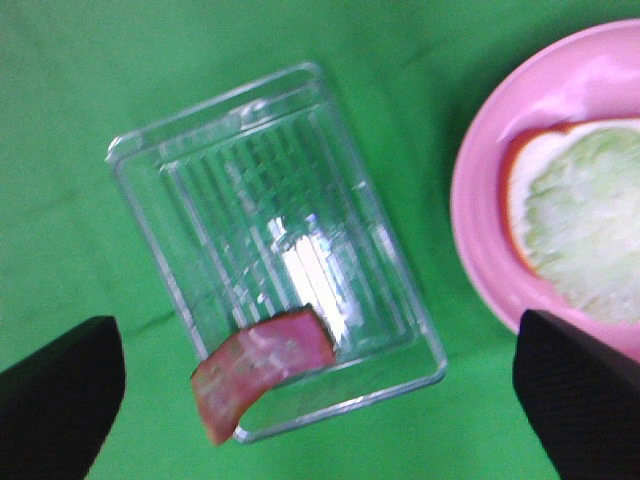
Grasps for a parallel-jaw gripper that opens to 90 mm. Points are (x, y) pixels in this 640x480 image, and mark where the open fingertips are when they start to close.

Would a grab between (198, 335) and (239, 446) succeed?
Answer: Yes

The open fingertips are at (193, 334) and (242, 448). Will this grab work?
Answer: Yes

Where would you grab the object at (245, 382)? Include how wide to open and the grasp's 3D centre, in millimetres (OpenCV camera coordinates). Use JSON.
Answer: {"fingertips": [[202, 317], [252, 458]], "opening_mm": 89, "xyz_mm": [-53, 100, 291]}

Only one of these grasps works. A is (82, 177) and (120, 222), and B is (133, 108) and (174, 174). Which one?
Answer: B

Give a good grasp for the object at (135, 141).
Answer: [[128, 123], [164, 171]]

